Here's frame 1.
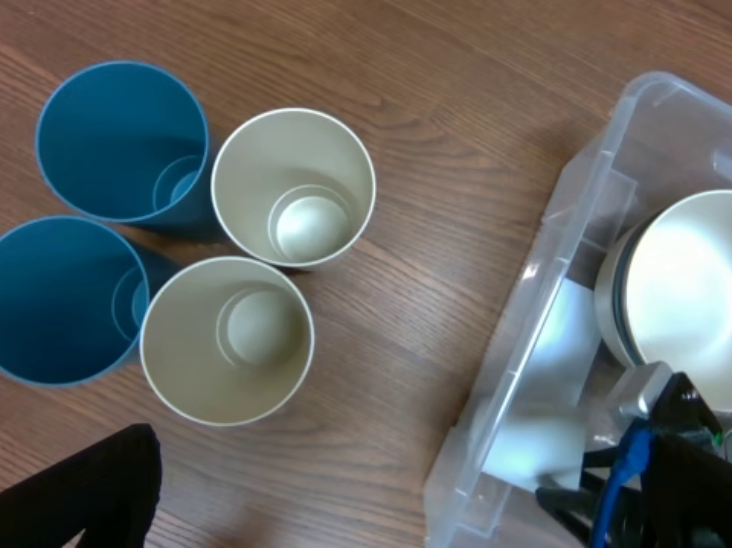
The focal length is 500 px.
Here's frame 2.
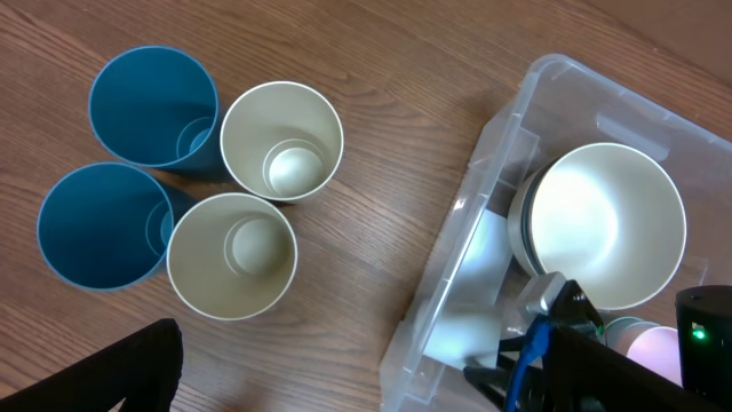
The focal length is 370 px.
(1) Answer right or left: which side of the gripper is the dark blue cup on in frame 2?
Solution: left
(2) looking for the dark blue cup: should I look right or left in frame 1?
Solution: left
